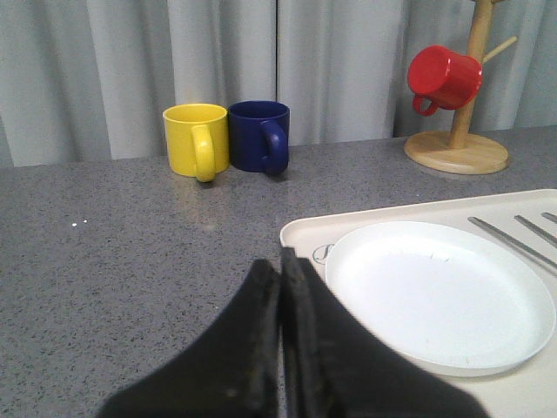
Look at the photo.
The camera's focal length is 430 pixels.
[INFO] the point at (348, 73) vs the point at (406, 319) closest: The point at (406, 319)
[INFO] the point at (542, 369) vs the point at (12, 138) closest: The point at (542, 369)
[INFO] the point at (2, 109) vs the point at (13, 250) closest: The point at (13, 250)
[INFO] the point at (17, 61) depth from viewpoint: 56.6 centimetres
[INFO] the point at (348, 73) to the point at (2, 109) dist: 49.4 centimetres
